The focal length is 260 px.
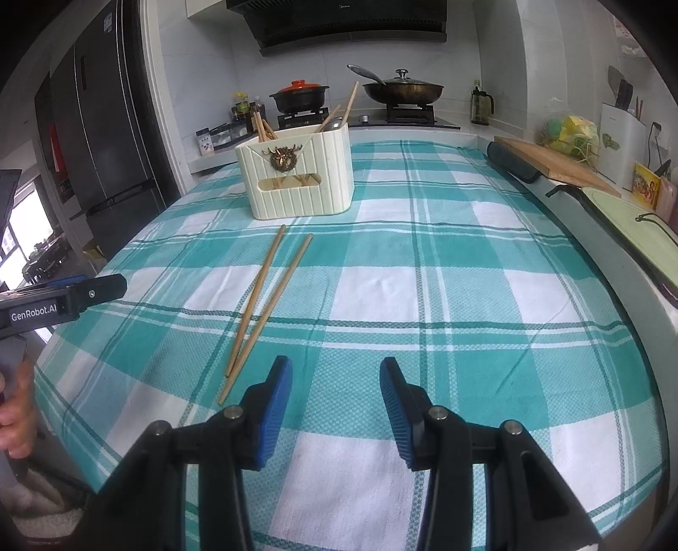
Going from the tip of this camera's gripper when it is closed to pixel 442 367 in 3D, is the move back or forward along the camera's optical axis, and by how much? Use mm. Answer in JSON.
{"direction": "forward", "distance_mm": 44}

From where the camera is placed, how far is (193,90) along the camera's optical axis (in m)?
0.704

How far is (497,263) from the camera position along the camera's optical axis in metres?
0.246

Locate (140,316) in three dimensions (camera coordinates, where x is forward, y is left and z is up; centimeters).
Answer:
(25.7, 24.1, -2.9)

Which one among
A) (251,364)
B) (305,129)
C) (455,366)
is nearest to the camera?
(455,366)

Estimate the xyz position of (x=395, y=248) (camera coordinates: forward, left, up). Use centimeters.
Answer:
(28.9, -6.9, 5.1)

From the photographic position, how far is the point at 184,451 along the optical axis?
0.063 meters

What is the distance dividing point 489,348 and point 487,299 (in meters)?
0.057

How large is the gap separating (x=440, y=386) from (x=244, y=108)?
1.378m

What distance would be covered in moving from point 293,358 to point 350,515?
4.85 inches

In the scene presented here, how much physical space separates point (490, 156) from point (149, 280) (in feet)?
2.517

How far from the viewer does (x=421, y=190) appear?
408mm

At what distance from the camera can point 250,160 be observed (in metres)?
0.322

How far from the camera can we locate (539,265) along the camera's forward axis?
235mm

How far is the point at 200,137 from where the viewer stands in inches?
30.43

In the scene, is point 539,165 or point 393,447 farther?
point 539,165

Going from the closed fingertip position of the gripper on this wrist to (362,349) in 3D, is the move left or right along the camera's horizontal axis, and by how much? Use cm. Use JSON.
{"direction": "right", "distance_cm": 2.0}

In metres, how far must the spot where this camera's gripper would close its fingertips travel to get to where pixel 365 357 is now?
0.066

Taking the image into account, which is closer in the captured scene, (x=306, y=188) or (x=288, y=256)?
(x=288, y=256)

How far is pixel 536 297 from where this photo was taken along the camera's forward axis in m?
0.202

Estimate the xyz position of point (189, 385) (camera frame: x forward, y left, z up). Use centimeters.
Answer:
(18.3, 12.1, -7.6)

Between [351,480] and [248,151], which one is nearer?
[351,480]

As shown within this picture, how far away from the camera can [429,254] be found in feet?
0.894

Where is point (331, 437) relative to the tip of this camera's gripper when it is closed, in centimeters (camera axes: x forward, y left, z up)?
(1.7, 0.3, -5.4)

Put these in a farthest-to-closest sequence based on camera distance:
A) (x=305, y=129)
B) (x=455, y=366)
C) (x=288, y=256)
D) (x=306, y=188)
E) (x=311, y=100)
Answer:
(x=311, y=100) > (x=305, y=129) > (x=306, y=188) > (x=288, y=256) > (x=455, y=366)

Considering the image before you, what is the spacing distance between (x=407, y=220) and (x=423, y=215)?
3.0cm

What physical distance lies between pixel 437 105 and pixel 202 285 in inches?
51.97
